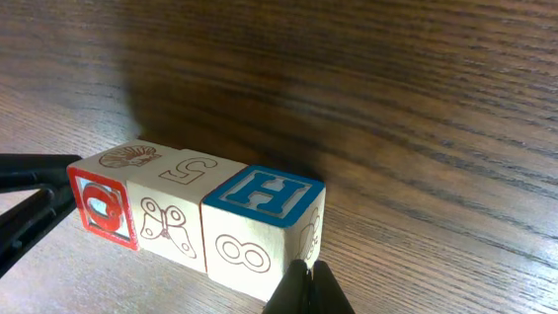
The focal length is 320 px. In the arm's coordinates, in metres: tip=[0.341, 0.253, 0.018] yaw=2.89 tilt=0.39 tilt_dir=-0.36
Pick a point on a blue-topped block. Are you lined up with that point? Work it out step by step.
Blue-topped block: pixel (263, 211)
Where the gripper would land: (334, 229)
Offset right in the image: about -0.015 m
Offset up in the image: about 0.018 m
Image right, in the arm's axes = (cos(yaw), sin(yaw)) = (cos(2.89), sin(2.89)) = (-0.969, 0.249)
Image up, in the arm's axes = (-sin(yaw), cos(yaw)) = (-0.249, -0.969)
Move = offset right * image right + offset up * image up = -0.015 * (-0.969, 0.249) + 0.018 * (-0.249, -0.969) = (0.010, -0.021) m
New position = tip + move = (0.341, 0.253) + (0.010, -0.021) = (0.351, 0.232) m
Distance to move = sqrt(0.010^2 + (-0.021)^2) = 0.023 m
Lined up (within 0.02 m)? 0.023 >= 0.02, so no
